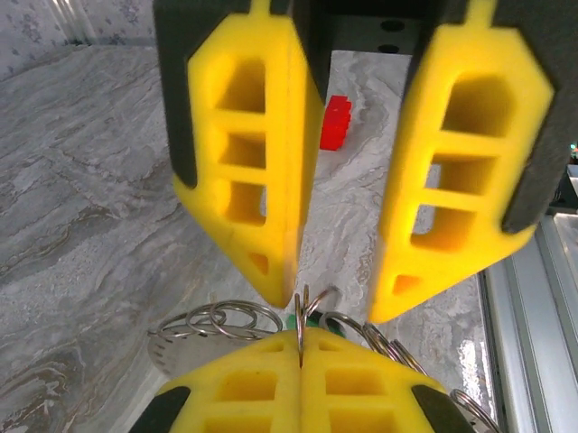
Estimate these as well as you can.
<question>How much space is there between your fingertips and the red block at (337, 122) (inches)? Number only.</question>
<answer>12.7</answer>
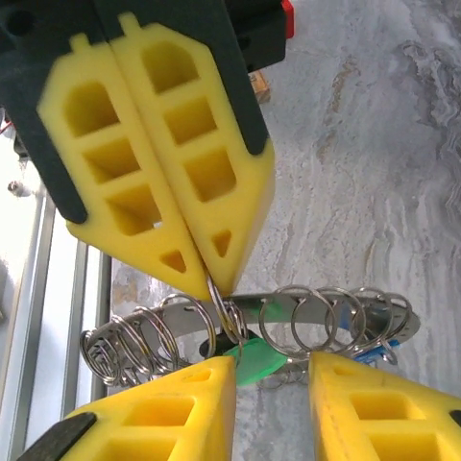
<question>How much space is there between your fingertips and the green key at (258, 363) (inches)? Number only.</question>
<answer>1.0</answer>
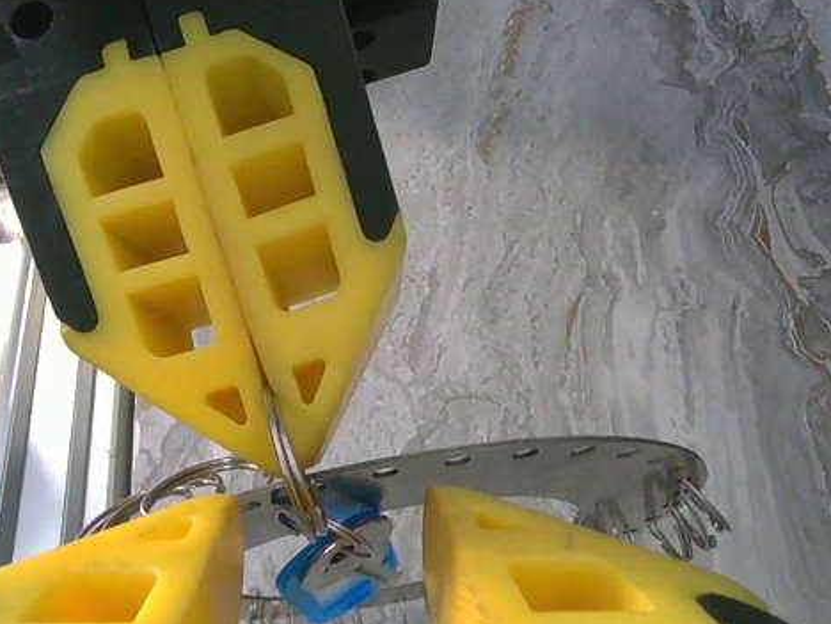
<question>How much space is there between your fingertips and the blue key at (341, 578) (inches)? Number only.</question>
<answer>1.2</answer>
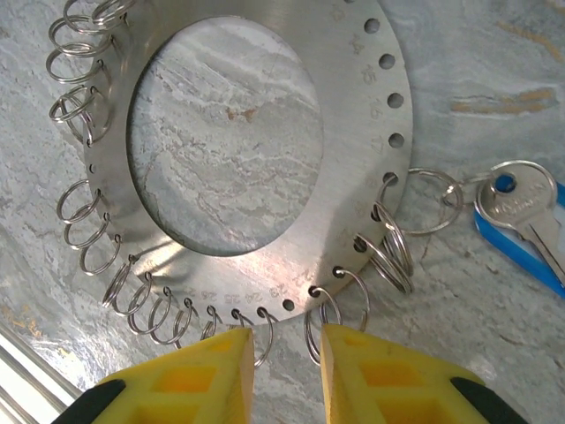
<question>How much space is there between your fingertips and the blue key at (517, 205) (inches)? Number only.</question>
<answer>2.8</answer>
